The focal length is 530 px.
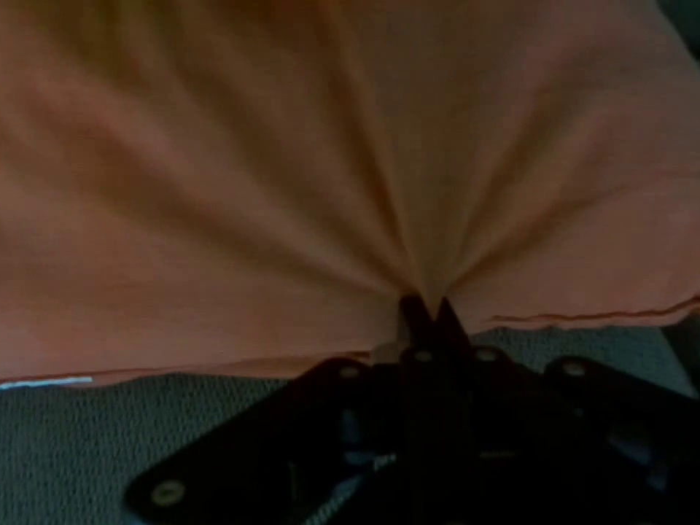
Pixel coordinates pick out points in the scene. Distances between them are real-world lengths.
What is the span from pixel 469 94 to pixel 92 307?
126 mm

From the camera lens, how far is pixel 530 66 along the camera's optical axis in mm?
157

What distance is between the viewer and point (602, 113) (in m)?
0.160

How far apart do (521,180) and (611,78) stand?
0.041 meters

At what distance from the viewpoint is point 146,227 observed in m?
0.151

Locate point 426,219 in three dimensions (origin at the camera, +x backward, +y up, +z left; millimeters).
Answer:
(-155, 12, -22)

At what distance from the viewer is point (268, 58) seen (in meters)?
0.149

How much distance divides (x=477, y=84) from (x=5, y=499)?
237mm

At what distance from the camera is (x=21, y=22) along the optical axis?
151 mm

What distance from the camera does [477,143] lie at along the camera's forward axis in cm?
15.6

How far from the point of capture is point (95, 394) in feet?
0.743

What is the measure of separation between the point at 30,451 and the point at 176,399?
66 mm

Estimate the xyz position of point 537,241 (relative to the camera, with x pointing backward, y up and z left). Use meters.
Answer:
(-0.162, 0.006, -0.056)

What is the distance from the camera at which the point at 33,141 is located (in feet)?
0.494

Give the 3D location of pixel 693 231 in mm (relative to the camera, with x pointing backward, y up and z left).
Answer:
(-170, 10, -106)

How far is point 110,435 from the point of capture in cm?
21.7

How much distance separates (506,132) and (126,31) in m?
0.113

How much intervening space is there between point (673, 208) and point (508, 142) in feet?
0.184
